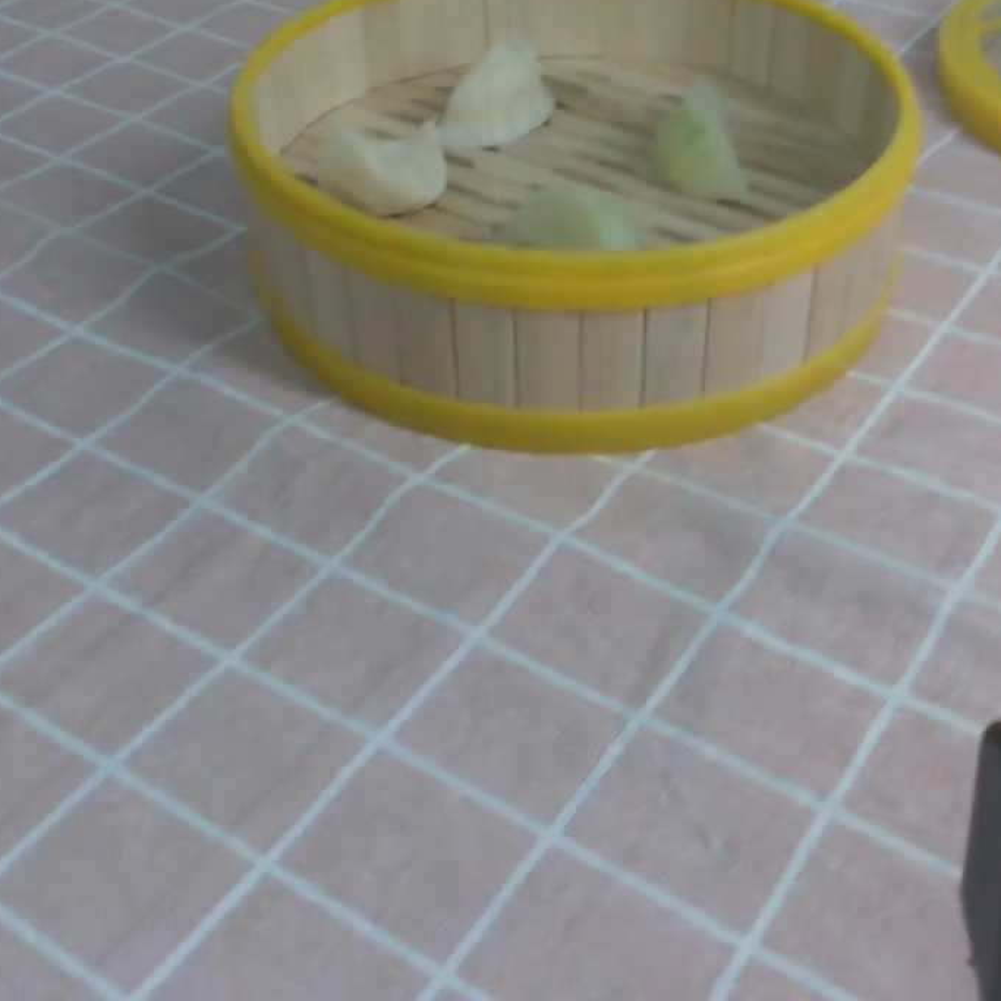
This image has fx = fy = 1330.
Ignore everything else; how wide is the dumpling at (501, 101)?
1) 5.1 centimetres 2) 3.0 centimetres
2) 3.0 centimetres
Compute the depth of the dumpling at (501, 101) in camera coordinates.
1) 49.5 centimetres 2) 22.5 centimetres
1) 49.5 centimetres
